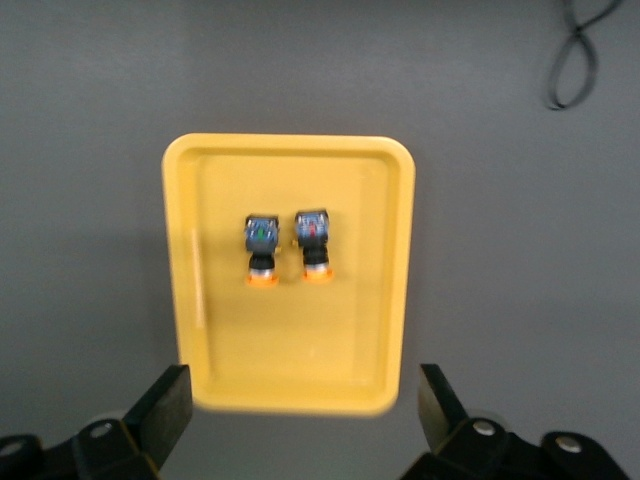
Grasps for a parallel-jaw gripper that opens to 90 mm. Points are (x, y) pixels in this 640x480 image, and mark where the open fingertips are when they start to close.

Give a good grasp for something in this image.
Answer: [[241, 247], [289, 249]]

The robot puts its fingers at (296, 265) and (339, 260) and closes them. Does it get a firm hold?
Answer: Yes

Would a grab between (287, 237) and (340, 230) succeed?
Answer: Yes

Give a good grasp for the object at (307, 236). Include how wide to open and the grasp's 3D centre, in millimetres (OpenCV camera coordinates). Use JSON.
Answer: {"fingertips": [[291, 245], [337, 242]], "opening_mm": 54, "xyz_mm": [-9, 3, 447]}

